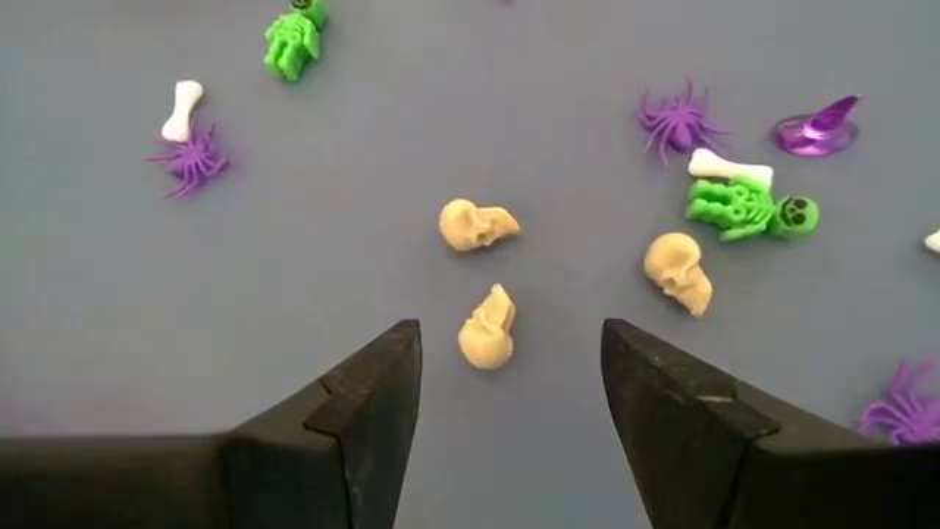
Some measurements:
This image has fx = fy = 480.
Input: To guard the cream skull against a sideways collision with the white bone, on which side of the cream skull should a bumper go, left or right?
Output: right
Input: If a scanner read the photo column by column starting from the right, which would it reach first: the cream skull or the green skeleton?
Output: the green skeleton
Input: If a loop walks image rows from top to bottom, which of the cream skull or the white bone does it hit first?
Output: the white bone
